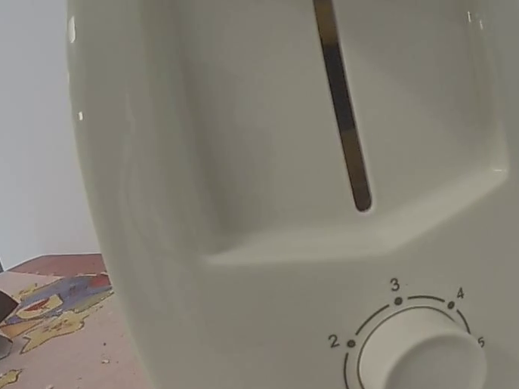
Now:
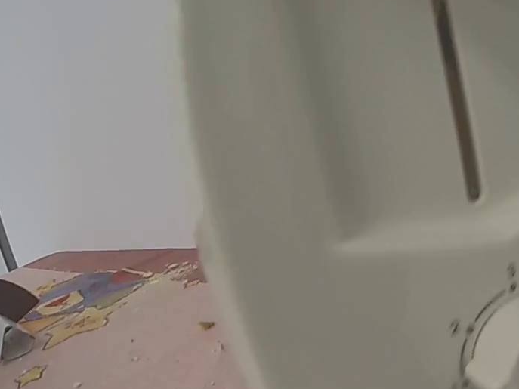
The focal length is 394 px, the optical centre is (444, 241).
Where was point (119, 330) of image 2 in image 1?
[92, 334]
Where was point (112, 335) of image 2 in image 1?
[85, 339]
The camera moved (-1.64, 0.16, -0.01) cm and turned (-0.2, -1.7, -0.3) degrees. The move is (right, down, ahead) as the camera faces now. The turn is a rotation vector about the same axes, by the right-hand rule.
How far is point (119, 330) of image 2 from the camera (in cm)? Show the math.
Match in image 1: (92, 334)
Lens distortion: too large to triangulate
Estimated depth ≈ 24.8 cm
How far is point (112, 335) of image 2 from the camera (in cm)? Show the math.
Match in image 1: (85, 339)
Lens distortion: too large to triangulate
Estimated depth ≈ 24.0 cm
